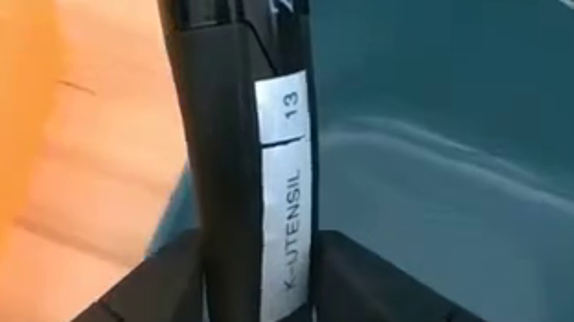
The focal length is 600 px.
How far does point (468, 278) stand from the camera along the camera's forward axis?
19.9cm

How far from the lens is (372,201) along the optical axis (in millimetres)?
201

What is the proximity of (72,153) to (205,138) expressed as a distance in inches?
5.24

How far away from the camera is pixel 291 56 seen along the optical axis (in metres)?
0.085

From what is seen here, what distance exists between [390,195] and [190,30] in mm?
134

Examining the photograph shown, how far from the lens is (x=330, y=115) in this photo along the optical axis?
0.662ft

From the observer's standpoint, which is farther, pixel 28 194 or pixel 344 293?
pixel 28 194

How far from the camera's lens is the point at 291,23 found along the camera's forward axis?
0.084 metres

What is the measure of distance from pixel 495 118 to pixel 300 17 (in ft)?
0.420

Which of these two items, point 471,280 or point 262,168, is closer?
point 262,168

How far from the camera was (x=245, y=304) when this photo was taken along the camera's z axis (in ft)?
0.295

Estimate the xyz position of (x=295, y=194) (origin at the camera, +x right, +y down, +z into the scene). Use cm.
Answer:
(0.1, 0.5, 9.0)

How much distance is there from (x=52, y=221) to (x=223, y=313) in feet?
0.412

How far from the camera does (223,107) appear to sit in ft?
0.270

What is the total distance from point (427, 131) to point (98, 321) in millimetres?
159

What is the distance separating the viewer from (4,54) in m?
0.205

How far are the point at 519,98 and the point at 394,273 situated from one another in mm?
114

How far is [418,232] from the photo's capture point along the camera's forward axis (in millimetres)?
200

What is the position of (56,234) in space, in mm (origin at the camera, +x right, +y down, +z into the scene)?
(-79, 25, 195)

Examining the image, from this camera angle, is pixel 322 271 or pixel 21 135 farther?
pixel 21 135

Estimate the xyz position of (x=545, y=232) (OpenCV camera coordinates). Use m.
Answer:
(0.083, 0.023, 0.204)
